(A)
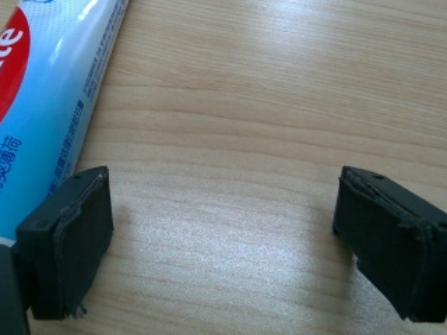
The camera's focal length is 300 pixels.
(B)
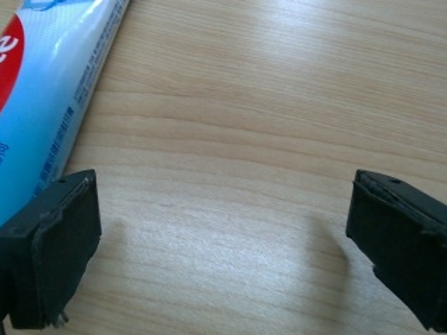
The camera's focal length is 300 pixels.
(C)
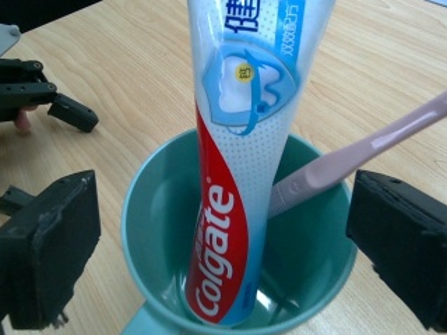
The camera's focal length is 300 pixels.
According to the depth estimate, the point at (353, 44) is 338 mm from the camera.
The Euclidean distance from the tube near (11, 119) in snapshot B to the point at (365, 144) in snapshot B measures 135 mm.
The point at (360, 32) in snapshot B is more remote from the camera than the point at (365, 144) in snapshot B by 35 mm.
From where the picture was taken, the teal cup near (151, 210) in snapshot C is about 139 mm away.
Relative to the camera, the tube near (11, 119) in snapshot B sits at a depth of 89 mm.
